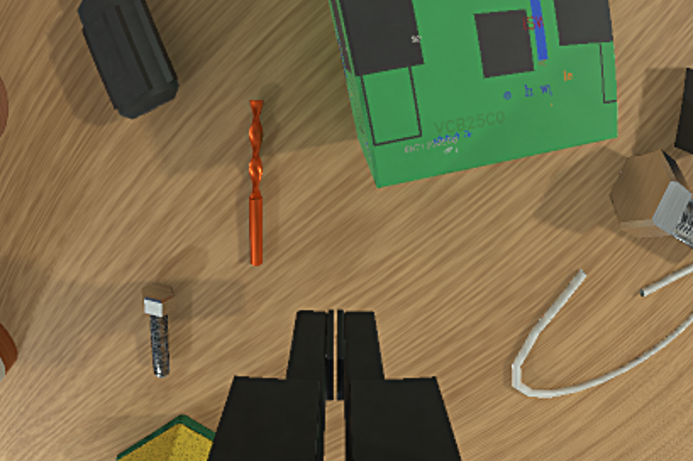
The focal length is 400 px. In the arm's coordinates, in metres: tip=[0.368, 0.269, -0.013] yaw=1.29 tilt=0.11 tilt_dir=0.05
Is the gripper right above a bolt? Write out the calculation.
Bolt: pixel (158, 309)
Spot straight below the gripper: (332, 275)
Gap right in the picture ≈ -0.067 m
Gap up in the picture ≈ -0.008 m
Picture right, in the arm's axes = (cos(yaw), sin(yaw)) = (cos(1.29), sin(1.29)) = (0.277, 0.961)
Picture up, in the arm's axes = (-sin(yaw), cos(yaw)) = (-0.961, 0.277)
Move = gap right × picture right + gap up × picture up = -0.067 × (0.277, 0.961) + (-0.008) × (-0.961, 0.277) = (-0.011, -0.067) m
Target = tip + move = (0.368, 0.269) + (-0.011, -0.067) = (0.357, 0.202) m
Distance to move = √((-0.011)² + (-0.067)²) = 0.068 m
Lined up (within 0.02 m)? 0.068 ≥ 0.02, so no
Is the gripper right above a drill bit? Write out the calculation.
Drill bit: pixel (256, 192)
Spot straight below the gripper: (332, 275)
Gap right in the picture ≈ -0.026 m
Gap up in the picture ≈ 0.035 m
Picture right, in the arm's axes = (cos(yaw), sin(yaw)) = (cos(1.29), sin(1.29)) = (0.277, 0.961)
Picture up, in the arm's axes = (-sin(yaw), cos(yaw)) = (-0.961, 0.277)
Move = gap right × picture right + gap up × picture up = -0.026 × (0.277, 0.961) + 0.035 × (-0.961, 0.277) = (-0.041, -0.015) m
Target = tip + move = (0.368, 0.269) + (-0.041, -0.015) = (0.327, 0.254) m
Distance to move = √((-0.041)² + (-0.015)²) = 0.044 m
Lined up (within 0.02 m)? 0.044 ≥ 0.02, so no
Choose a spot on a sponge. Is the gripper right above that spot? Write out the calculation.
Sponge: pixel (166, 460)
Spot straight below the gripper: (332, 275)
Gap right in the picture ≈ -0.081 m
Gap up in the picture ≈ -0.091 m
Picture right, in the arm's axes = (cos(yaw), sin(yaw)) = (cos(1.29), sin(1.29)) = (0.277, 0.961)
Picture up, in the arm's axes = (-sin(yaw), cos(yaw)) = (-0.961, 0.277)
Move = gap right × picture right + gap up × picture up = -0.081 × (0.277, 0.961) + (-0.091) × (-0.961, 0.277) = (0.065, -0.103) m
Target = tip + move = (0.368, 0.269) + (0.065, -0.103) = (0.433, 0.166) m
Distance to move = √(0.065² + (-0.103)²) = 0.122 m
Lined up (within 0.02 m)? 0.122 ≥ 0.02, so no
